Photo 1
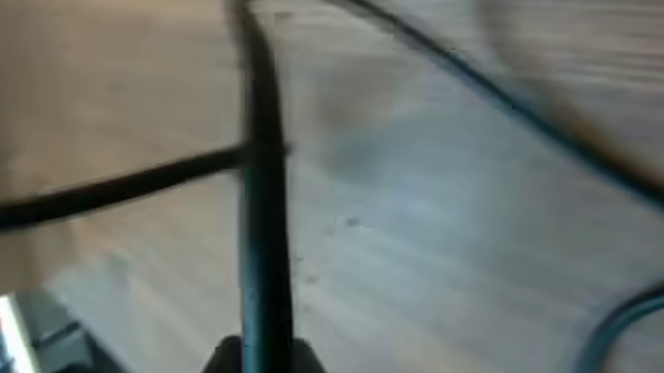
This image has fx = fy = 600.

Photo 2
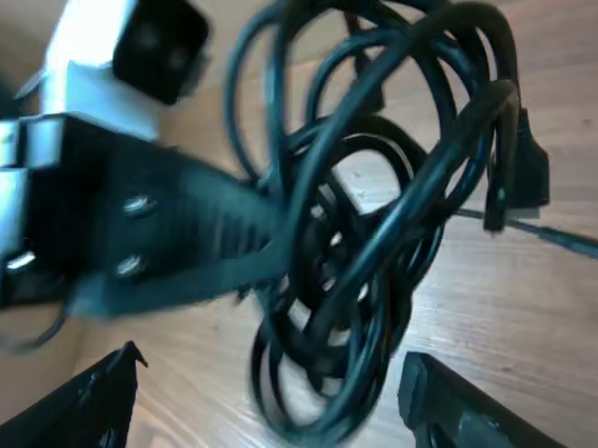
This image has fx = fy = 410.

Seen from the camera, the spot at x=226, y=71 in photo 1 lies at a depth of 30.4 cm.
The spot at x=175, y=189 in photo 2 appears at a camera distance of 13.6 cm.
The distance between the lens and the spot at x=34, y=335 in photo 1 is 208.0 cm.
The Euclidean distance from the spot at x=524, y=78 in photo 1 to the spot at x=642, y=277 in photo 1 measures 6.9 cm.
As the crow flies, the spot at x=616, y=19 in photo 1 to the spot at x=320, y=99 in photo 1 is 12.6 cm.
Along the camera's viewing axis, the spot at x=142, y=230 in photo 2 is 13.6 cm out.
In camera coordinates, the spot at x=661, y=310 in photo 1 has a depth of 19.3 cm.
